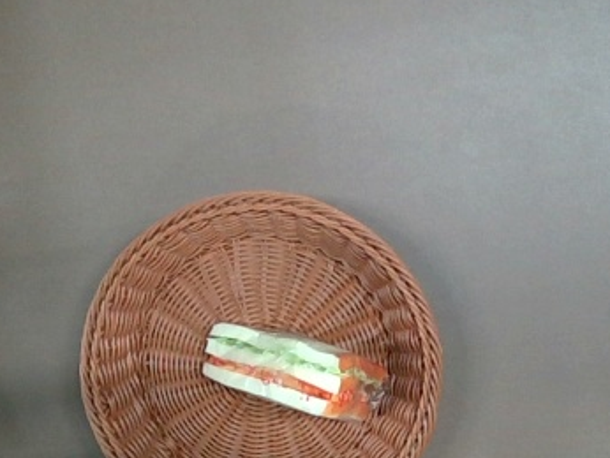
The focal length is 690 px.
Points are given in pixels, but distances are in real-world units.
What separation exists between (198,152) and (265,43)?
0.352 ft

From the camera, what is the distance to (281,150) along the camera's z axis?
0.59 meters

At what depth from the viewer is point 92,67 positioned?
594 mm

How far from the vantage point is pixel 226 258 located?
0.58 metres

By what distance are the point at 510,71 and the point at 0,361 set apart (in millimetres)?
512

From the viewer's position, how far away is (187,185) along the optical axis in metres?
0.59

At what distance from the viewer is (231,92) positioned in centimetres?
59.3

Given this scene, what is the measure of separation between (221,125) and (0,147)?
0.20m

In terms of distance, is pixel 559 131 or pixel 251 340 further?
pixel 559 131

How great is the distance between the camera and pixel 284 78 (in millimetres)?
592

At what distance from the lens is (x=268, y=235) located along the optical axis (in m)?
0.58

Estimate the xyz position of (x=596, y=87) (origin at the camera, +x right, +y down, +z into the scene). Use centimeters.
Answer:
(24.0, -11.6, 58.9)

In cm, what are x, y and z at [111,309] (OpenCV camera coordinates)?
(-15.9, 6.6, 55.3)

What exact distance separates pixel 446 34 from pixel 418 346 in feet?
0.85

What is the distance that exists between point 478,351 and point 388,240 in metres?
0.12

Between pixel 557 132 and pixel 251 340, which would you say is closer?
pixel 251 340

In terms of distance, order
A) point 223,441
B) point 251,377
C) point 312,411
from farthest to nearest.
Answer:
1. point 223,441
2. point 251,377
3. point 312,411

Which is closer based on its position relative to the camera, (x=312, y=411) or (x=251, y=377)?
(x=312, y=411)

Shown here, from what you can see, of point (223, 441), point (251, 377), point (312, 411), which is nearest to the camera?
point (312, 411)

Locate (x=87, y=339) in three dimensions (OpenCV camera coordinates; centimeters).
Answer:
(-17.8, 9.0, 54.6)

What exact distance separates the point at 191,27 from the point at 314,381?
31.7 cm

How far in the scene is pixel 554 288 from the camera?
1.944ft

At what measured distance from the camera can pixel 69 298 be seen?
1.963 feet
